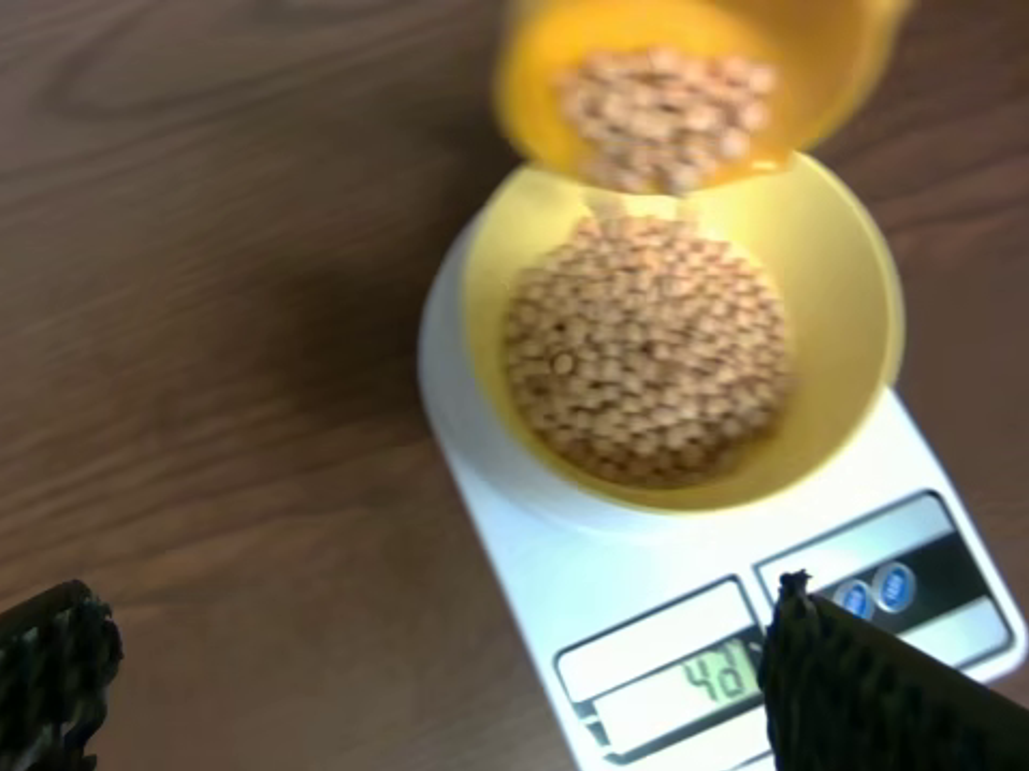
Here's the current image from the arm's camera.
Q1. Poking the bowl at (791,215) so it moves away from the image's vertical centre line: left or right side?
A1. left

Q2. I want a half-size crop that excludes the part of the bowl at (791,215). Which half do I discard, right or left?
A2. right

